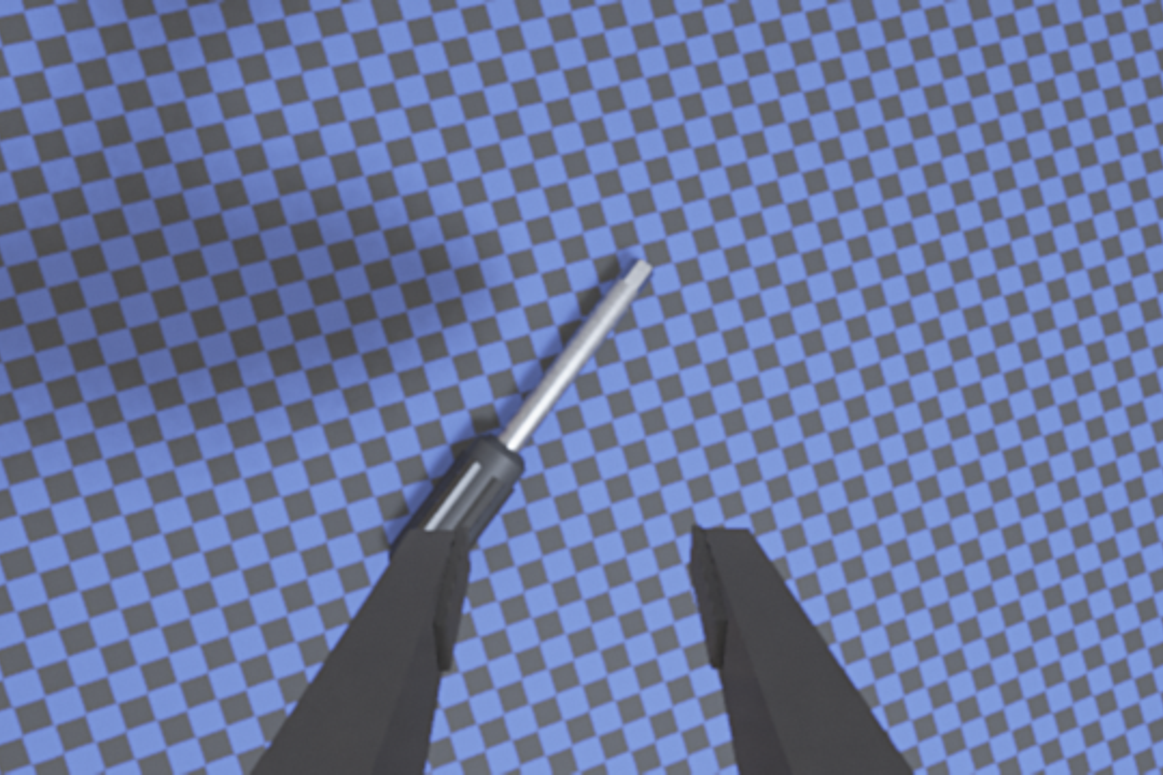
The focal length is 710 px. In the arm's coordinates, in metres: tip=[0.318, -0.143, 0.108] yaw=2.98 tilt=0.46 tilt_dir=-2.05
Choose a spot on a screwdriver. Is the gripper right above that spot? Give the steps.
Screwdriver: pixel (498, 457)
Spot straight below the gripper: (522, 465)
Offset right in the image ≈ -0.008 m
Offset up in the image ≈ 0.004 m
Image right, in the arm's axes = (cos(yaw), sin(yaw)) = (cos(2.98), sin(2.98)) = (-0.987, 0.161)
Image up, in the arm's axes = (-sin(yaw), cos(yaw)) = (-0.161, -0.987)
Move = offset right * image right + offset up * image up = -0.008 * (-0.987, 0.161) + 0.004 * (-0.161, -0.987) = (0.007, -0.005) m
Goal = tip + move = (0.318, -0.143) + (0.007, -0.005) = (0.325, -0.148) m
Length of the move = sqrt(0.007^2 + (-0.005)^2) = 0.009 m
Lined up (within 0.02 m)? 0.009 < 0.02, so yes
